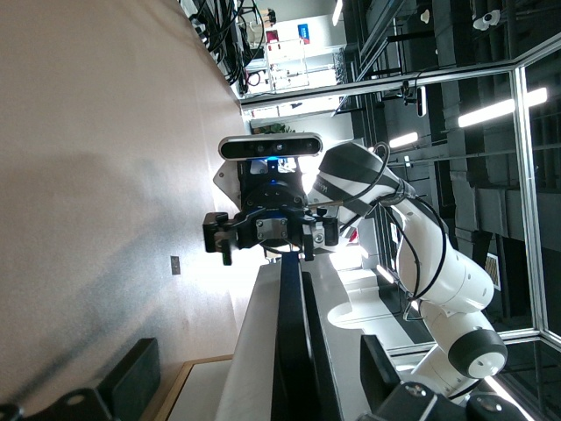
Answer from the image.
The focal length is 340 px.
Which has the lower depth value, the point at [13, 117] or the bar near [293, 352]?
The bar near [293, 352]

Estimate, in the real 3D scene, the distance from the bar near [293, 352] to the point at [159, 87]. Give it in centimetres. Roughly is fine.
43 cm

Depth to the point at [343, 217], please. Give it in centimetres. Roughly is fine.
54 cm

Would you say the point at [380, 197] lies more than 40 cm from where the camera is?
Yes

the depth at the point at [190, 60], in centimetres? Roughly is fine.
67 cm

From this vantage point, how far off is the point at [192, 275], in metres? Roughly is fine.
0.49 m

